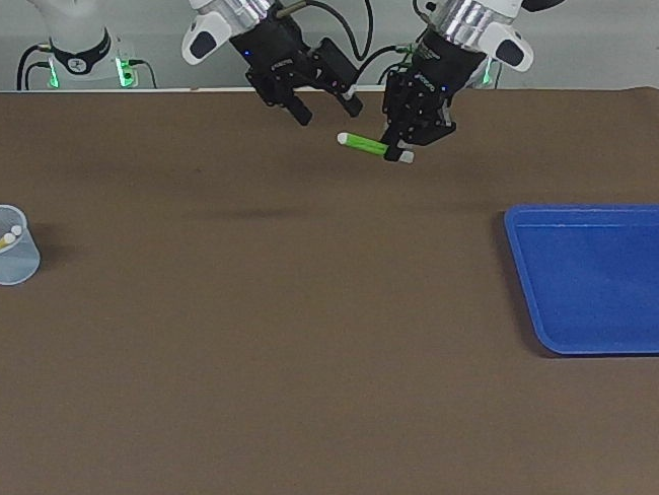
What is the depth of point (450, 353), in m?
0.930
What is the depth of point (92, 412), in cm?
87.1
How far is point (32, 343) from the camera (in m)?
0.925
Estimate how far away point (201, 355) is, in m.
0.921
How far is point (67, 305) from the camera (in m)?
0.964
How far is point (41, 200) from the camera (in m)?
1.078
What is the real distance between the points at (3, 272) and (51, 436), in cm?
27.5
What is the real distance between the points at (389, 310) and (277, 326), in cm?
17.7
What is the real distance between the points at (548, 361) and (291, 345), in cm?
38.1
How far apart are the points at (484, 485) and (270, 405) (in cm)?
30.2
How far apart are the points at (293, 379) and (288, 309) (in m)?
0.112
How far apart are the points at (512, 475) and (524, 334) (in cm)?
20.9
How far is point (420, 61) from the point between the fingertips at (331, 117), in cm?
13.1
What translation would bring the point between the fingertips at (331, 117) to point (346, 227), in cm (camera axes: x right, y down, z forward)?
4.7, 14.9, 25.2
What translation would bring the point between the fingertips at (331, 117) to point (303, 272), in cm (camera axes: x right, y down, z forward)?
-2.7, 22.0, 20.1
